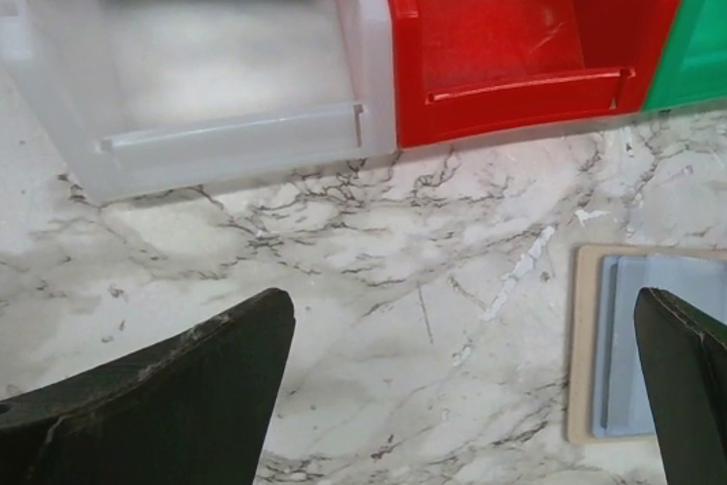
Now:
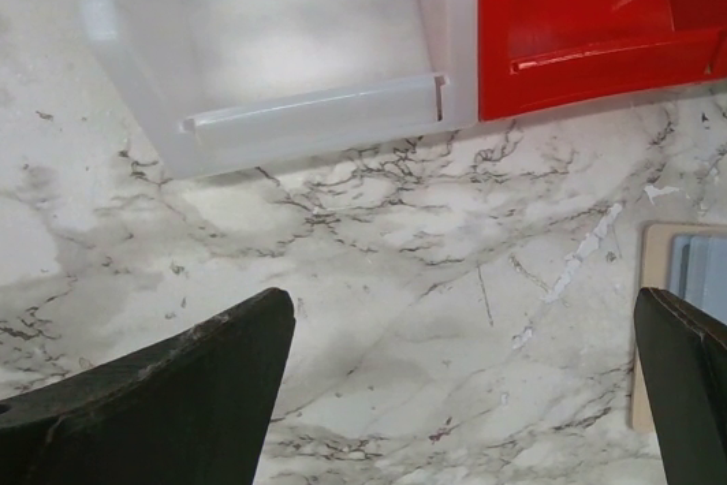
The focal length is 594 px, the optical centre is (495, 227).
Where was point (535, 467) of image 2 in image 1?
[475, 483]
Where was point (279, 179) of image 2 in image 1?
[223, 203]
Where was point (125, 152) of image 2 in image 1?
[64, 175]
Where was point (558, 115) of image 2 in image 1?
[493, 143]
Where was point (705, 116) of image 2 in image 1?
[630, 146]
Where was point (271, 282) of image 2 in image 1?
[216, 302]
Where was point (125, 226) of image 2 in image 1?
[62, 249]
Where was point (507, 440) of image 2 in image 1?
[448, 456]
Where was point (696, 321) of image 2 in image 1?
on the gripper
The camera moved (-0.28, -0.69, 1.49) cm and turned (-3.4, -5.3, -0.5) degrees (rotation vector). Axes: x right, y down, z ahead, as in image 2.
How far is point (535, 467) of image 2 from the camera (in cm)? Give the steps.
Match in image 1: (475, 483)
Lens distortion: small
Without the rotation = (475, 483) rotated by (3.4, 5.3, 0.5) degrees = (528, 442)
Parallax in y = 442 − 467 = -25 px
Pixels from centre = 442 − 227 = 215 px
Depth = (focal length × move down − pixels from centre × move ahead) ÷ parallax = (594 × (-0.69) − 215 × 1.49) ÷ (-25) = (-409.86 − 320.35) ÷ (-25) = -730.21 ÷ (-25) = 29.2 cm
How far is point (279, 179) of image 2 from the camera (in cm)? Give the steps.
Match in image 1: (223, 203)
Lens distortion: small
Without the rotation = (223, 203) rotated by (3.4, 5.3, 0.5) degrees = (286, 167)
Parallax in y = 167 − 179 = -12 px
Pixels from centre = 167 − 227 = -60 px
Depth = (focal length × move down − pixels from centre × move ahead) ÷ parallax = (594 × (-0.69) − (-60) × 1.49) ÷ (-12) = (-409.86 − (-89.4)) ÷ (-12) = -320.46 ÷ (-12) = 26.7 cm
